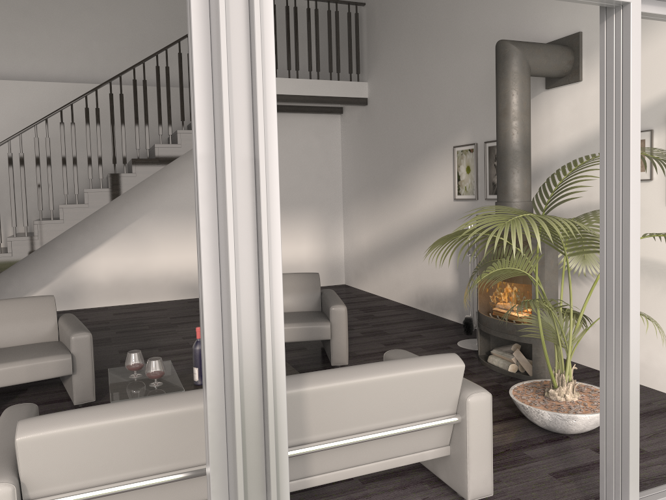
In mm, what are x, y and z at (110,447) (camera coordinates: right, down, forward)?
(-796, 785, 2060)

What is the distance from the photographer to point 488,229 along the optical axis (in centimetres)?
253

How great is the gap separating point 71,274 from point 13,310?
3.48 m

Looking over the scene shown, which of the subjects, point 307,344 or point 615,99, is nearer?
point 615,99

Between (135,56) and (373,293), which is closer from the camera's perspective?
(373,293)

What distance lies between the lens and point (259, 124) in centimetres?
164

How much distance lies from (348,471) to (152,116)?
21.5 feet

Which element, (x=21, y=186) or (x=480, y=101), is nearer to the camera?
(x=480, y=101)

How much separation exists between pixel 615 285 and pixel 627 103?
0.73 m

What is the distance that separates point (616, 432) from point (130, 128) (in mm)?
7113

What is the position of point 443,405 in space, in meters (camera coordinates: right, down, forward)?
(0.51, 0.81, 2.63)

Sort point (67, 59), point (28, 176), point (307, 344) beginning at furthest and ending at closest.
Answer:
point (67, 59) > point (28, 176) > point (307, 344)

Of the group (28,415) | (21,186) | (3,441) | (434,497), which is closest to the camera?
(3,441)

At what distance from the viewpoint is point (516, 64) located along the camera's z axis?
174 inches

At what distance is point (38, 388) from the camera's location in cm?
451

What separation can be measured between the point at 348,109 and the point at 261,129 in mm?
7272

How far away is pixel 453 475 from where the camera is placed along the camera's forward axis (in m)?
2.73

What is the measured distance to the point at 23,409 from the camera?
255 centimetres

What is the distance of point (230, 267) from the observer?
5.35 ft

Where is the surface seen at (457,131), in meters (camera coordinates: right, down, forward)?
(1.33, -1.03, 6.17)

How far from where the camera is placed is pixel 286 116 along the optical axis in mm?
8727

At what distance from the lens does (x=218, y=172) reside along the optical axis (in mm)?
1705

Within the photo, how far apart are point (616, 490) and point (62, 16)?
8926 millimetres
